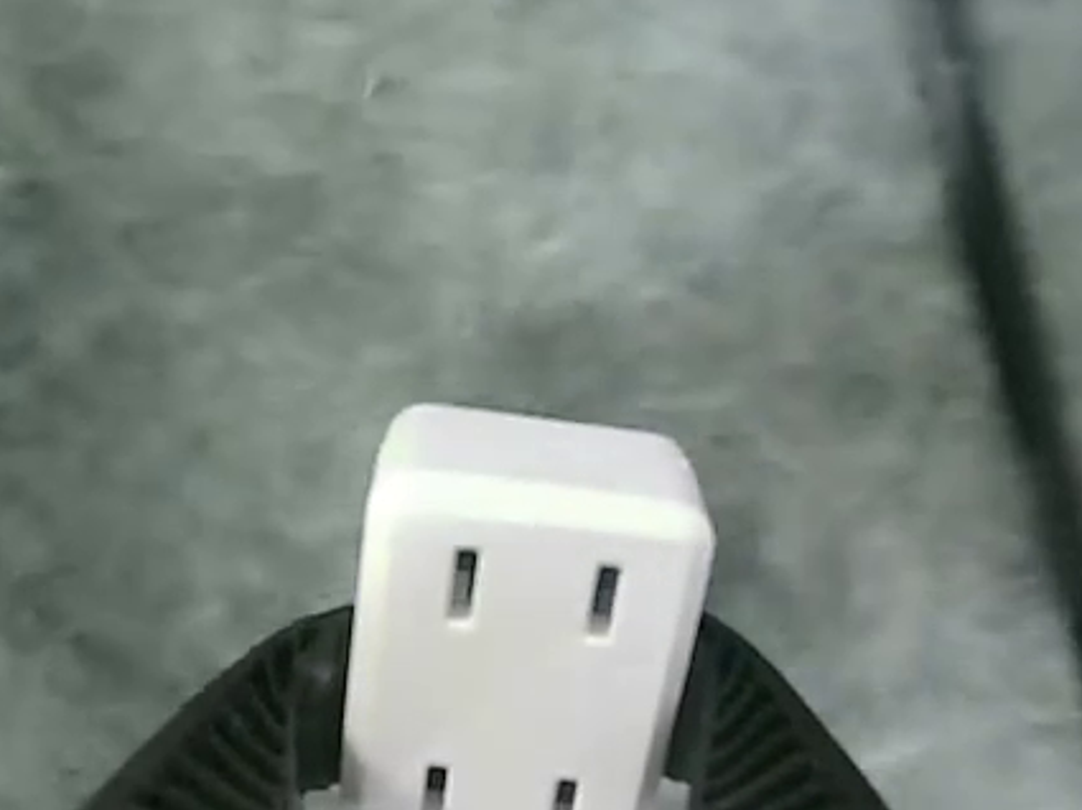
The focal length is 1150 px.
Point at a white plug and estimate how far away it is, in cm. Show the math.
Pixel: (538, 551)
Opposite edges: (348, 666), (676, 709)
Size in the image = √((676 - 348)² + (709 - 666)²) = 331 px
Physical size ≈ 3.3 cm
Depth = focal length · physical size / size in the image = 1150 · 3.3 / 331 = 11.5 cm
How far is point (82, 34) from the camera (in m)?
0.130
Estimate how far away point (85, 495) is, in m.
0.142
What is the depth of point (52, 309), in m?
0.137
